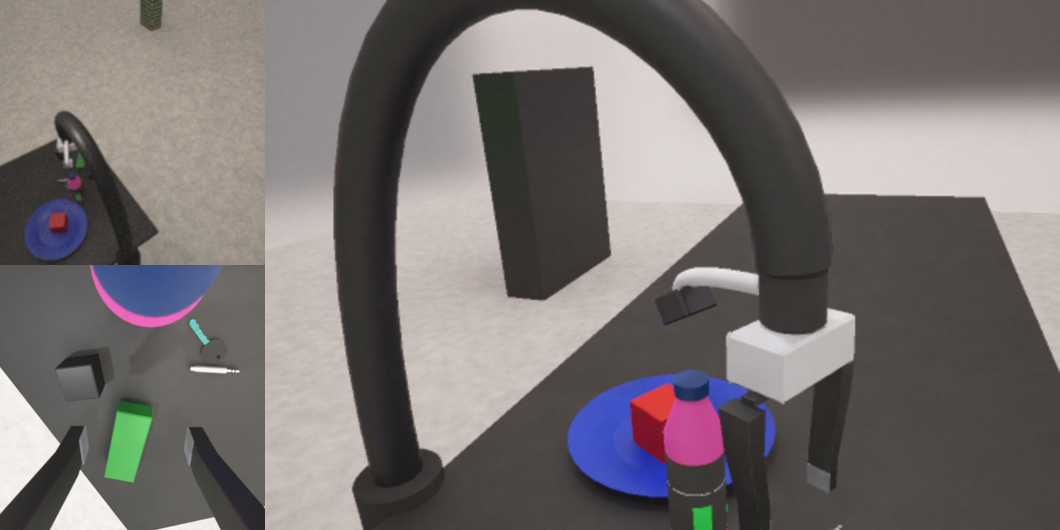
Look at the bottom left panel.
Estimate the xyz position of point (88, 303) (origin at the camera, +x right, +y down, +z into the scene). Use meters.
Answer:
(-0.041, -0.088, 0.208)

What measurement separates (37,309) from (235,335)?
19.4cm

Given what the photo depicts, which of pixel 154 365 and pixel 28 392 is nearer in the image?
pixel 154 365

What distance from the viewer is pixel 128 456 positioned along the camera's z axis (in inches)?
10.24

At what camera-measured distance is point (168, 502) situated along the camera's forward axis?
33.4 centimetres

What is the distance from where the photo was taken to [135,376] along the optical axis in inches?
9.45

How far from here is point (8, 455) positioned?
1.382 m

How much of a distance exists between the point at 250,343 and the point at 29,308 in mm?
218

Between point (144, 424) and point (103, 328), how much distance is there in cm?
10.8

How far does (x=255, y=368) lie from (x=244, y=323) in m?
0.050

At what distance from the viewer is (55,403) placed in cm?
26.2

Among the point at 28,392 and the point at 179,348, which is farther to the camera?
the point at 28,392

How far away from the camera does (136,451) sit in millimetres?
256

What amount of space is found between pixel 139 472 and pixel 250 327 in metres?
0.225

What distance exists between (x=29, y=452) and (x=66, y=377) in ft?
4.407

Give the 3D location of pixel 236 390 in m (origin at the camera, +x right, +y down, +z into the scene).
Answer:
(0.115, -0.008, 0.240)

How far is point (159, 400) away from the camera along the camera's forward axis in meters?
0.252

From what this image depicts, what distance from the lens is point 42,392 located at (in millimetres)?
256

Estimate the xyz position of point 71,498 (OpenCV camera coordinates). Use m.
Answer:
(-0.438, 0.728, 1.549)

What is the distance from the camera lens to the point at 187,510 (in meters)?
0.341
